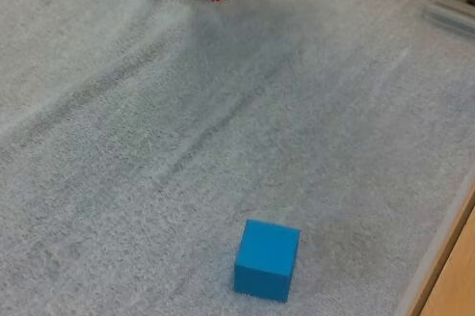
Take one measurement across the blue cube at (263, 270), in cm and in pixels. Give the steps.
Actual span ≈ 4.0 cm
Endpoints: (258, 296), (273, 223)
Apparent span = √((273 - 258)² + (296 - 223)²) = 75 px
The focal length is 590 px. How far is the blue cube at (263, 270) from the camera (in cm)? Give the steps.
Depth = focal length × actual span / apparent span = 590 × 4.0 / 75 = 31.5 cm
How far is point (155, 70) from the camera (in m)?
0.42
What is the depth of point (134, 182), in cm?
36.6
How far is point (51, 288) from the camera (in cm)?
32.7
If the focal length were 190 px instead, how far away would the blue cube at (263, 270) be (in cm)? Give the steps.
Depth = focal length × actual span / apparent span = 190 × 4.0 / 75 = 10.1 cm
